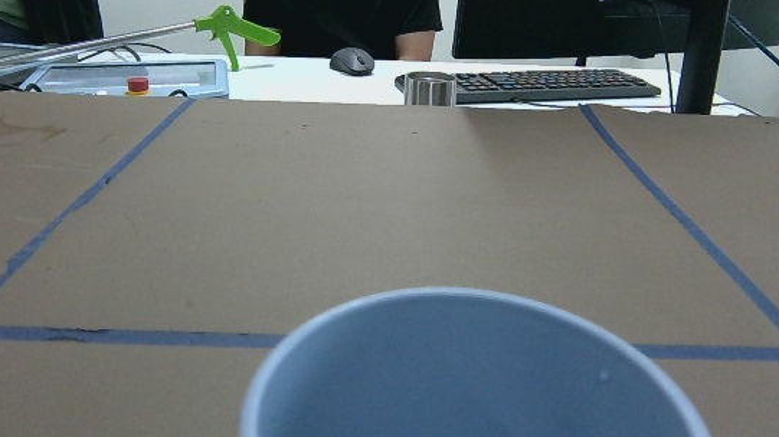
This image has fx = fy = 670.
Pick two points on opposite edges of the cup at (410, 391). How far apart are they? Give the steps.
Real size ≈ 7.8 cm
Endpoints: (248, 391), (681, 391)
Size in the image = 681 - 248 = 433 px
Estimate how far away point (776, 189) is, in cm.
50.5
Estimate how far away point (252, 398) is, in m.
0.119
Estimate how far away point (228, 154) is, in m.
0.532
